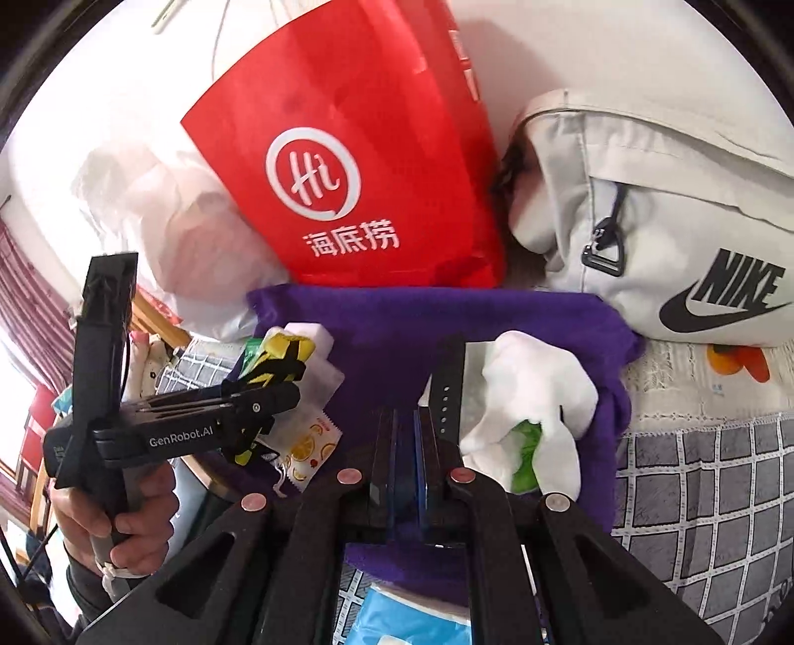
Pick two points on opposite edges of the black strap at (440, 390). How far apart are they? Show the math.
True span: about 1.9 cm
Edge pixels: (429, 390), (462, 392)
Apparent span = sqrt((462 - 429)^2 + (392 - 390)^2) = 33 px
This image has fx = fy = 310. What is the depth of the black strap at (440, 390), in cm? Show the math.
Distance from the camera = focal length * true span / apparent span = 310 * 1.9 / 33 = 17.8 cm
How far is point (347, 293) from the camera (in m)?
0.292
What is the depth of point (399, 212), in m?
0.208
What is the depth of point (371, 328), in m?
0.289
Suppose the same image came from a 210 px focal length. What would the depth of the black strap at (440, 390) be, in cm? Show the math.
Distance from the camera = focal length * true span / apparent span = 210 * 1.9 / 33 = 12.1 cm
